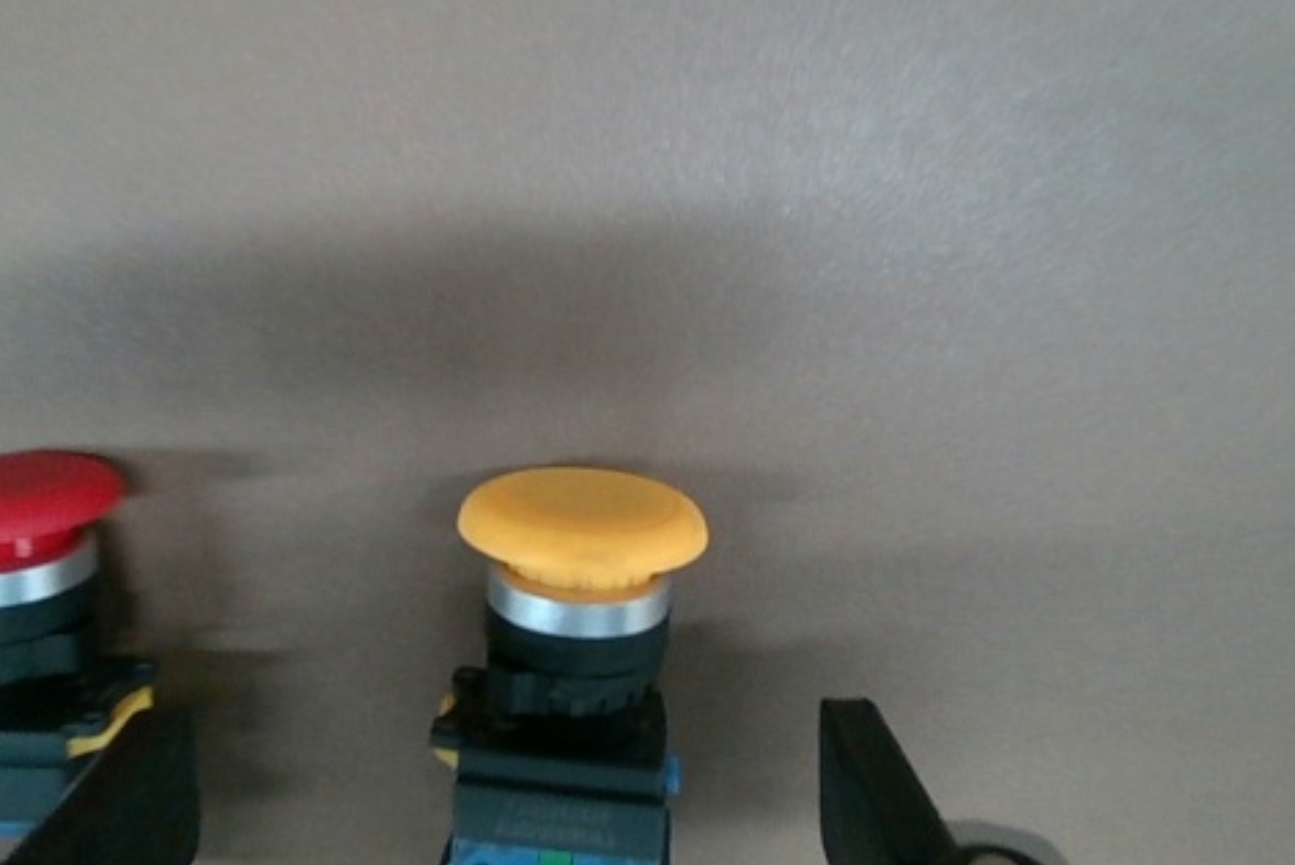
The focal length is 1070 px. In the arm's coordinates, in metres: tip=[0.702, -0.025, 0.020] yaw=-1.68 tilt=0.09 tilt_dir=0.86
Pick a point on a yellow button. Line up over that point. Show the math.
Yellow button: at (577, 696)
Spot straight below the gripper: (509, 715)
Offset right in the picture ≈ 0.011 m
Offset up in the picture ≈ 0.003 m
Picture right, in the arm's axes = (cos(yaw), sin(yaw)) = (cos(-1.68), sin(-1.68)) = (-0.109, -0.994)
Picture up, in the arm's axes = (-sin(yaw), cos(yaw)) = (0.994, -0.109)
Move = offset right * picture right + offset up * picture up = 0.011 * (-0.109, -0.994) + 0.003 * (0.994, -0.109) = (0.002, -0.011) m
New position = tip + move = (0.702, -0.025) + (0.002, -0.011) = (0.704, -0.036) m
Distance to move = sqrt(0.002^2 + (-0.011)^2) = 0.011 m
Already lined up (within 0.02 m)? 0.011 < 0.02, so yes
